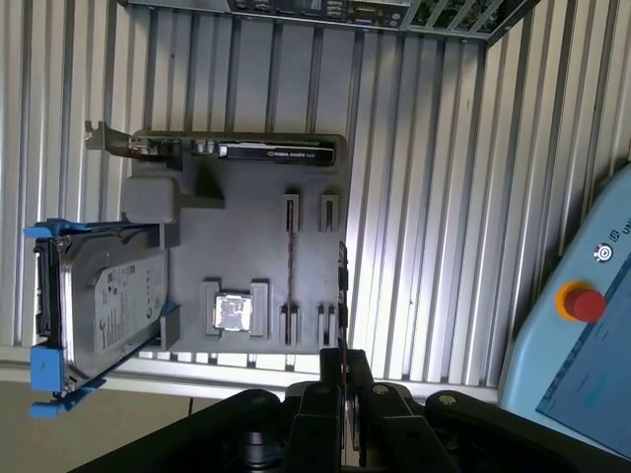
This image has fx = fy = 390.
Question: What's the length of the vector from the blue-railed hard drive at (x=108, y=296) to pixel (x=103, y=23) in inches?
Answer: That's roughly 10.4 inches.

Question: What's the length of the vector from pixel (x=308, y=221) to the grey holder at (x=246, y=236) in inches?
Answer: That's roughly 2.4 inches.

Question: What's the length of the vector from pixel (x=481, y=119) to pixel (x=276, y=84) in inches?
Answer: That's roughly 7.9 inches.

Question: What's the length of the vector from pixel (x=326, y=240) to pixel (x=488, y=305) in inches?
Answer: That's roughly 7.0 inches.

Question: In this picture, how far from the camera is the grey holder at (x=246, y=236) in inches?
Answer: It's roughly 14.9 inches from the lens.

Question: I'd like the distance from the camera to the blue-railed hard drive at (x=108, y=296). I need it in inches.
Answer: I'd say 10.9 inches.

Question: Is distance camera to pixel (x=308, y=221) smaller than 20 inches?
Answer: Yes

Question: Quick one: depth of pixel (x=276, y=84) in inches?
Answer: 14.6 inches or so.

